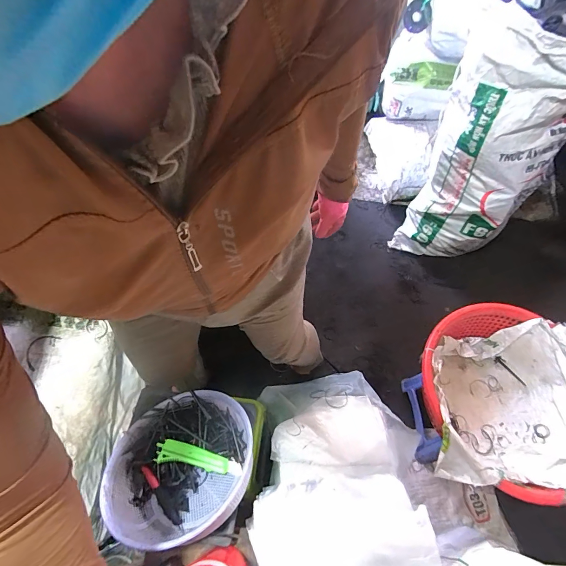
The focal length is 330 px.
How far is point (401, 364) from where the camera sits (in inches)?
48.40

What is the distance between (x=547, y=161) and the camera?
107.2 centimetres

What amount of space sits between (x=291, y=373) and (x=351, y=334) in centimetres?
32.1

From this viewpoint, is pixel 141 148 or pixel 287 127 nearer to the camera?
pixel 141 148

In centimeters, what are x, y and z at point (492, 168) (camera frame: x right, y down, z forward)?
(68.4, -36.4, 108.4)

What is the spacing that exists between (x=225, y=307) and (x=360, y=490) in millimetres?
440

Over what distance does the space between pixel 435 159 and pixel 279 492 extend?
120.9cm

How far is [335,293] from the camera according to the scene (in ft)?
4.767

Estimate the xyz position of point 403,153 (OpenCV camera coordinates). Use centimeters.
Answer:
(55.4, -58.0, 154.9)

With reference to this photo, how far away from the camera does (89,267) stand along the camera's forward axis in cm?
22.2

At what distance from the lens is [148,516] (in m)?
0.564

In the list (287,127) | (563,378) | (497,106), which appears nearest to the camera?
(287,127)

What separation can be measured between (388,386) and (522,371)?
16.67 inches

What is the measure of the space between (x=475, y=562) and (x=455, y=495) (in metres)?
0.424

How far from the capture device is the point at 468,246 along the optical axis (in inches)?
54.14

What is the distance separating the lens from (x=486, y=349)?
0.982 metres

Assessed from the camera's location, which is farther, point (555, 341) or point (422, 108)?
point (422, 108)

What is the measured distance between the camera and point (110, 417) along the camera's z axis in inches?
33.92

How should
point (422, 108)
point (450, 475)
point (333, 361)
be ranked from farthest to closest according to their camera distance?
1. point (422, 108)
2. point (333, 361)
3. point (450, 475)

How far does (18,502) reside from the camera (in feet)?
0.853

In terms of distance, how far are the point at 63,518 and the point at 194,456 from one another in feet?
1.098

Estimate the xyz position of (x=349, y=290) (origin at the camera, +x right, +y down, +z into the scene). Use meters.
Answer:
(0.299, 0.042, 1.455)
